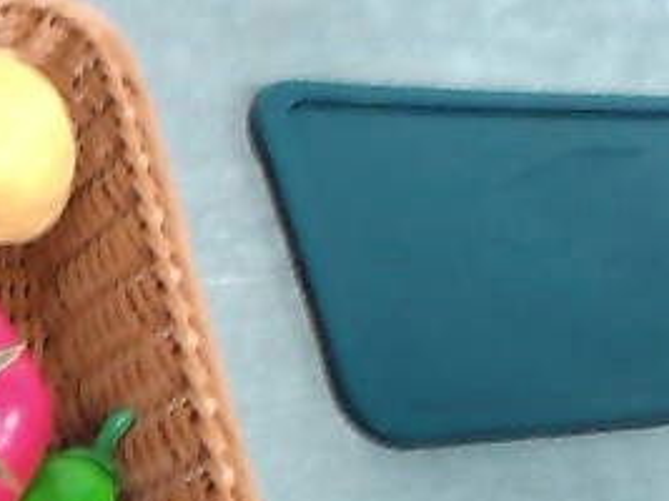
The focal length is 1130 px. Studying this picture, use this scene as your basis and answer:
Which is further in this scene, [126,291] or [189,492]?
[126,291]

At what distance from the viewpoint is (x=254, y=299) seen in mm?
421

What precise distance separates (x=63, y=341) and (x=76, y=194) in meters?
0.049

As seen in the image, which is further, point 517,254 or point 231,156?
point 517,254

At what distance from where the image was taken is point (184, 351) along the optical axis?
318mm

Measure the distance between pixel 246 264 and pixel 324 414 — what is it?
65 millimetres

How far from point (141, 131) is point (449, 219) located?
167 millimetres

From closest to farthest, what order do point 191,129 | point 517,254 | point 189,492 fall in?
point 189,492, point 191,129, point 517,254

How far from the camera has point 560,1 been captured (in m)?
0.610

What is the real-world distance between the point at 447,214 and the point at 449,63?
94 mm

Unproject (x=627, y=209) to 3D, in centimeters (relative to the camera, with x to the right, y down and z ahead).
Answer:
(13.0, -1.8, 53.6)

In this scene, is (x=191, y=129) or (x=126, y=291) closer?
(x=126, y=291)

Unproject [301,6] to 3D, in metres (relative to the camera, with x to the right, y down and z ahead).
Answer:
(-0.015, -0.110, 0.521)

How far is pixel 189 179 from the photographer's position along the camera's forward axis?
0.438m

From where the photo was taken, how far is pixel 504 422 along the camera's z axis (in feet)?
1.420

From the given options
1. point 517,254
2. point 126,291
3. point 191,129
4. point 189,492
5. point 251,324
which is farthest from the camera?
point 517,254

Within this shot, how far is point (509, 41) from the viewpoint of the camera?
1.882 feet

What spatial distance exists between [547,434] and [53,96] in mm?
227

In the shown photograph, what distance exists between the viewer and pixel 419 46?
1.777 feet

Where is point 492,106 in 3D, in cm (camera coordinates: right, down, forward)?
(7.0, -6.4, 53.1)

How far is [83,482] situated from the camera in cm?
30.2

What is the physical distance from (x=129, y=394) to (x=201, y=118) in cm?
16.1

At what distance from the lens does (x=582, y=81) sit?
0.581 metres
